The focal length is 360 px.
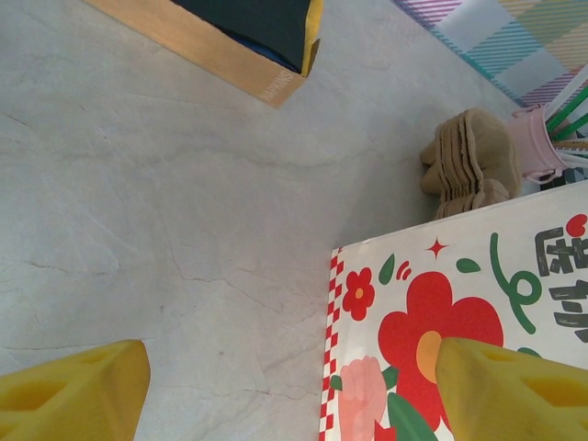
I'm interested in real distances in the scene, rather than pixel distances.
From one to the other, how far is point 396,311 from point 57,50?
0.331 metres

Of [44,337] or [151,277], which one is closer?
[44,337]

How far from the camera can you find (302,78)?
333 mm

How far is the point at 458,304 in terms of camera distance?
0.225 metres

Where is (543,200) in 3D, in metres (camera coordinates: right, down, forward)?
(0.141, -0.012, 0.198)

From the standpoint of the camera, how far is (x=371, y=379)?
276mm

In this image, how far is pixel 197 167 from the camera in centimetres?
31.7

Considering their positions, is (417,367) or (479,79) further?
(479,79)

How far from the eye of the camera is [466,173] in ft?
1.327

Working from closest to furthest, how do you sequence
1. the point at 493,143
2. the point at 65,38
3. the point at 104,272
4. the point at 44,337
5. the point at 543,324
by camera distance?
the point at 543,324 < the point at 44,337 < the point at 104,272 < the point at 65,38 < the point at 493,143

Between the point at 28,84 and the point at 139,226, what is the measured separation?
130mm

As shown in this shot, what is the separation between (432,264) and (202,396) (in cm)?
19.9

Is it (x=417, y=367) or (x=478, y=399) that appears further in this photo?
(x=417, y=367)

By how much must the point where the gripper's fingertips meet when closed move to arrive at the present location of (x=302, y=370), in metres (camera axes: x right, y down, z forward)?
(0.012, 0.100, 0.233)

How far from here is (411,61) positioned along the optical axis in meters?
0.535

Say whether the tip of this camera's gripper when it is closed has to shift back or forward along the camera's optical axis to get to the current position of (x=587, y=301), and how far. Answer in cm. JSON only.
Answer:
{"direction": "forward", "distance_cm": 7.2}

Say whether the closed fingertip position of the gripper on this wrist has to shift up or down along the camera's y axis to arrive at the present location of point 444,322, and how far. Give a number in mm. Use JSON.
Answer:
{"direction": "down", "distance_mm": 30}

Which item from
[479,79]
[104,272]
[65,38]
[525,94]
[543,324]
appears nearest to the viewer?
[543,324]

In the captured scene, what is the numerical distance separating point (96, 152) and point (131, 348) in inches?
9.32

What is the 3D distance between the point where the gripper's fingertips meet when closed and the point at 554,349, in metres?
0.151

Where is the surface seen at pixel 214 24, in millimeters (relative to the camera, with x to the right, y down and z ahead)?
(-61, -161, 293)

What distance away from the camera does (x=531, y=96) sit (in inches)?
28.51

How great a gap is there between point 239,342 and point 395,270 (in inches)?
5.57

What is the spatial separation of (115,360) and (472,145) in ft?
1.388

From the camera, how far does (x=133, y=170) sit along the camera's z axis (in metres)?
0.288

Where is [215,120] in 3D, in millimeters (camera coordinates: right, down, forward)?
(-69, -94, 337)

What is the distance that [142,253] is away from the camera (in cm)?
27.8
